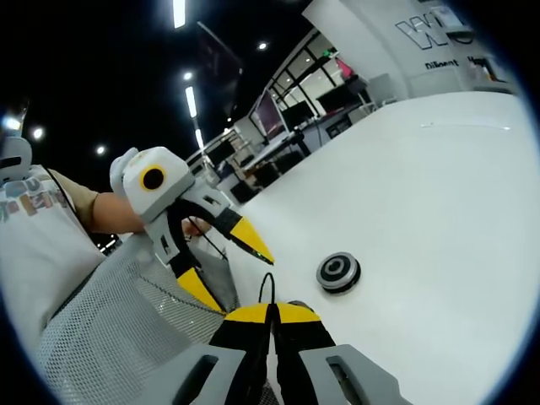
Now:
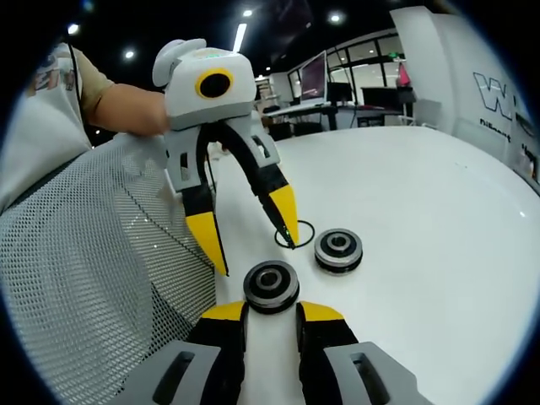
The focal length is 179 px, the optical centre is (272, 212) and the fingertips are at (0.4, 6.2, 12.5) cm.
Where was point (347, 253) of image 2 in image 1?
[344, 272]
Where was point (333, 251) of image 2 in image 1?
[333, 276]
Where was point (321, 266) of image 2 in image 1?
[327, 291]
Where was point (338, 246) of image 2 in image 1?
[336, 270]
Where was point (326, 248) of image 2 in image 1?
[326, 276]
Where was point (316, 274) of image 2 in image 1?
[326, 299]
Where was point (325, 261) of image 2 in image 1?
[328, 286]
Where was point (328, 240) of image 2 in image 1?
[326, 268]
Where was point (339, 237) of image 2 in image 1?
[334, 262]
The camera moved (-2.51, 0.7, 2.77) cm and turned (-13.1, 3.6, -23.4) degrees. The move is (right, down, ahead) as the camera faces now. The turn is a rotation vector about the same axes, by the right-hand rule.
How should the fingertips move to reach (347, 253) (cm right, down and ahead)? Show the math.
Same point in image 1: (344, 272)
Lens distortion: small
With the camera's turn undone = (344, 272) rotated by (13.1, -3.6, 23.4) degrees = (308, 249)
Disparity in x = 308 - 347 = -39 px
Pixels from centre = 308 - 272 = 36 px
Depth = (focal length * move right - pixels from centre * move ahead) / disparity = (179 * (-2.51) - 36 * 2.77) / (-39) = (-449.29 - 99.72) / (-39) = -549.01 / (-39) = 14.1 cm
Right of the camera ~ 6.4 cm
Down from the camera ~ 3.5 cm
Offset = (right, down, depth) - fingertips = (6.4, 3.5, 14.1) - (0.4, 6.2, 12.5) = (6.0, -2.7, 1.6) cm
Is that point where the fingertips would close? no
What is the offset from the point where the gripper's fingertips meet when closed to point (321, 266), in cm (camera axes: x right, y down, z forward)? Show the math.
Same point in image 1: (327, 291)
Lens distortion: small
With the camera's turn undone = (327, 291) rotated by (13.1, -3.6, 23.4) degrees = (287, 258)
Disparity in x = 287 - 321 = -34 px
Pixels from centre = 287 - 272 = 15 px
Depth = (focal length * move right - pixels from centre * move ahead) / disparity = (179 * (-2.51) - 15 * 2.77) / (-34) = (-449.29 - 41.55) / (-34) = -490.84 / (-34) = 14.4 cm
Right of the camera ~ 4.2 cm
Down from the camera ~ 4.6 cm
Offset = (right, down, depth) - fingertips = (4.2, 4.6, 14.4) - (0.4, 6.2, 12.5) = (3.8, -1.6, 1.9) cm
Is that point where the fingertips would close? no
